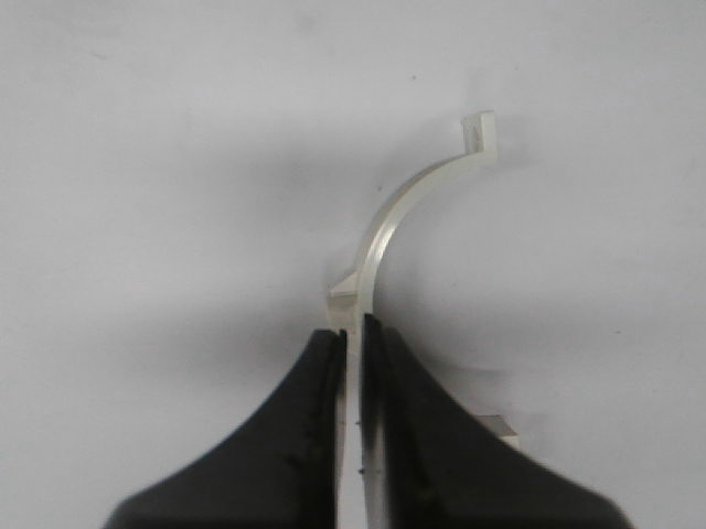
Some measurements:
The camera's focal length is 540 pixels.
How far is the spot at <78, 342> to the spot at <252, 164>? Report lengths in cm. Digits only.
9.8
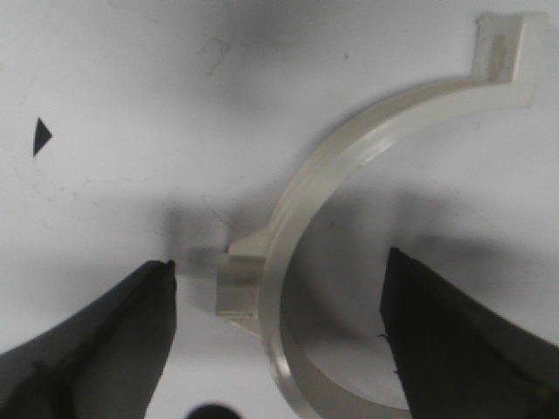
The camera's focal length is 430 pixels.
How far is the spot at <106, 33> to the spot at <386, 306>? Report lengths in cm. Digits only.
10.7
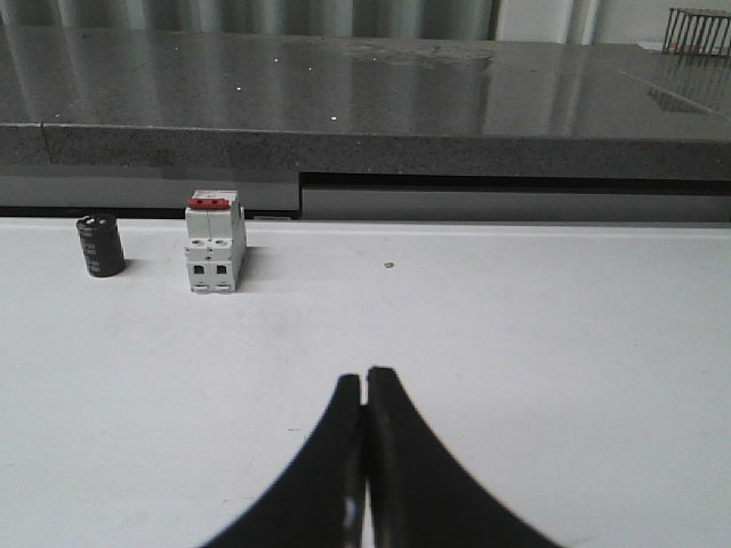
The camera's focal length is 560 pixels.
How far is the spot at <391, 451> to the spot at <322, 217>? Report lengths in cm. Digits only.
51.5
